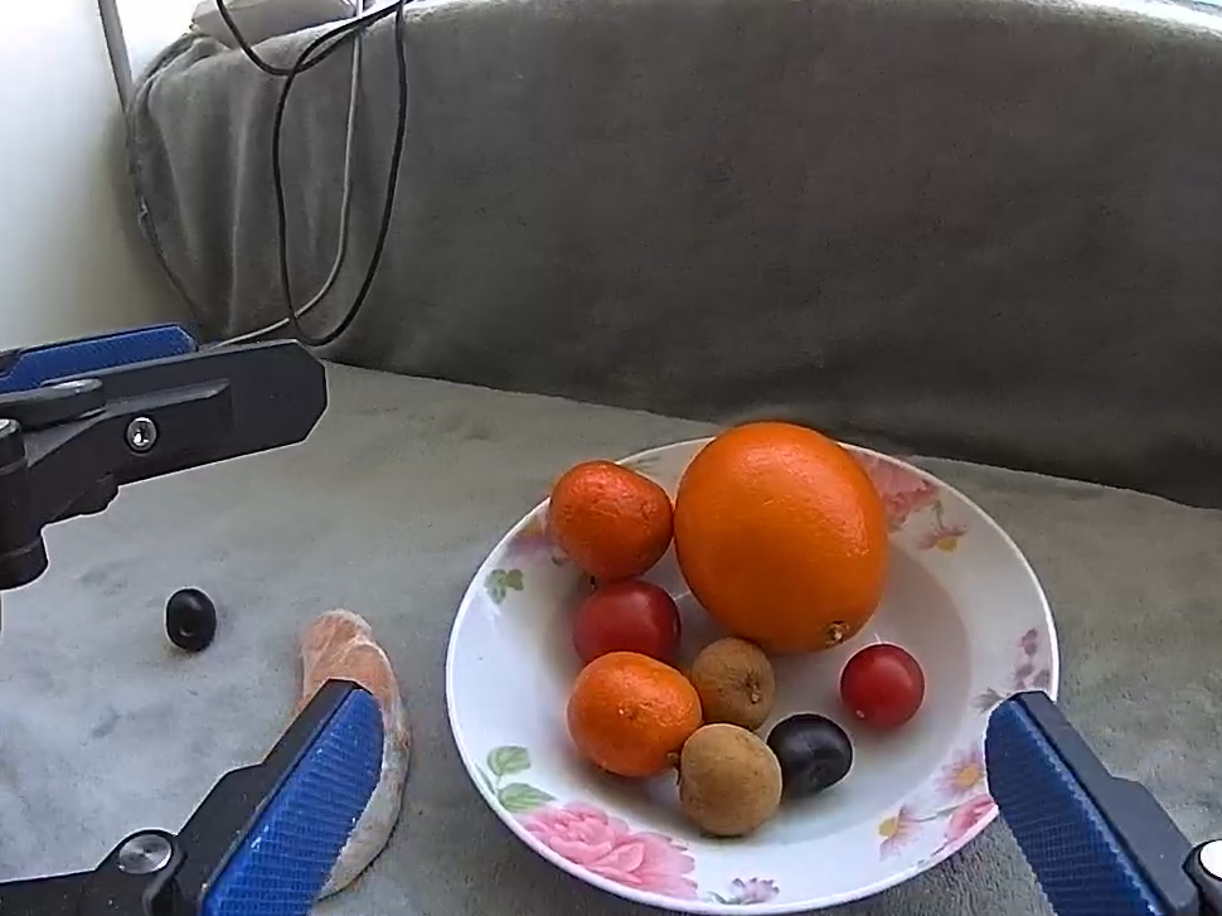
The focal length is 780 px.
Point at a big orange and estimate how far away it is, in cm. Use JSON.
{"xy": [782, 549], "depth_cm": 21.2}
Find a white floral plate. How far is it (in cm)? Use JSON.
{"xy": [964, 600], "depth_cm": 23.4}
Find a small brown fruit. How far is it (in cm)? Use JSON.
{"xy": [726, 783], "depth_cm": 18.0}
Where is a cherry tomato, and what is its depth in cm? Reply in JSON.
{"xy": [879, 681], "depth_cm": 21.1}
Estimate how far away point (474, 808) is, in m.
0.209
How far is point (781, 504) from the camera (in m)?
0.214
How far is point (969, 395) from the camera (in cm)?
31.9
